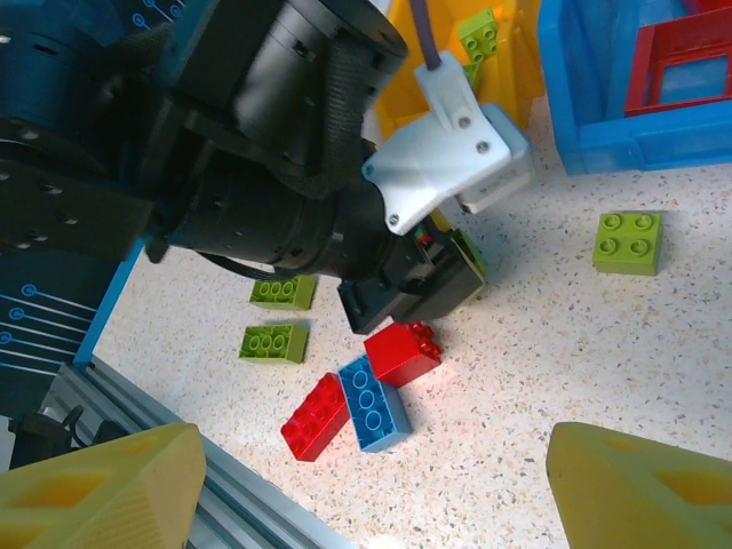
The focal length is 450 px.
Looking at the gripper camera image, is the blue brick near column 378, row 412 wider than 2 centimeters? Yes or no?
Yes.
Answer up or down. In the frame, which way is the red lego near column 316, row 422 from the green brick near column 629, row 237?
Down.
The blue brick near column 378, row 412: which way does the blue bin near column 586, row 34 have to move to get there, right or left?
Left.
